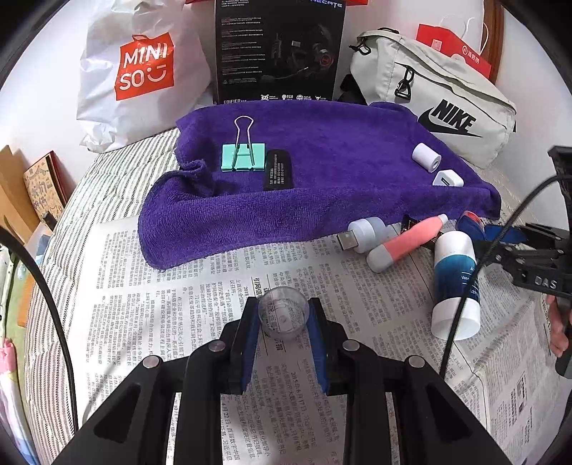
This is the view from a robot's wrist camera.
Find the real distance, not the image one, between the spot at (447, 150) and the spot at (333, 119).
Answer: Close to 0.173 m.
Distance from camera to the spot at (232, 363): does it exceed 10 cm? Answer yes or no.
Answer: No.
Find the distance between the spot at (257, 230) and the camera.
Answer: Depth: 0.141 m.
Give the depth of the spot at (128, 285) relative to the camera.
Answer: Around 0.127 m.
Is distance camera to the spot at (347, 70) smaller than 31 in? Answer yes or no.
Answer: Yes.
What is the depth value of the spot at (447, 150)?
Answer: Around 0.221 m.
